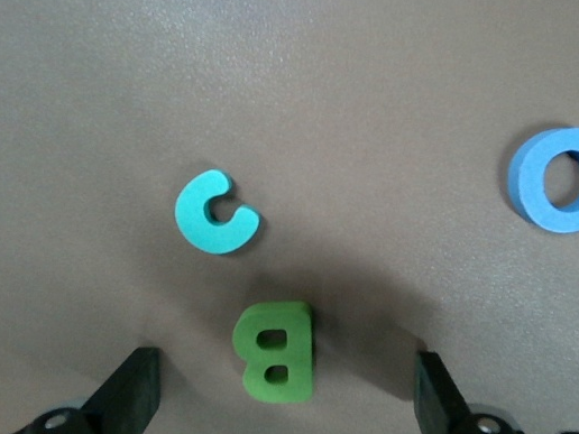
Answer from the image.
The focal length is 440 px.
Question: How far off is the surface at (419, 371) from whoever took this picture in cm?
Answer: 14.0 centimeters

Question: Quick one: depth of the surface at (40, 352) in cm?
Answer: 15.0 centimeters

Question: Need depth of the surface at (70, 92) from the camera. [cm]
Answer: 13.6 centimeters

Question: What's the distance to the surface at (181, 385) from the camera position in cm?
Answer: 14.9 centimeters

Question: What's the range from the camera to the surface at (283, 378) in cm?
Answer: 14.1 centimeters

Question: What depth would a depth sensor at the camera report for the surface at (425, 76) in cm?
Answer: 13.1 centimeters

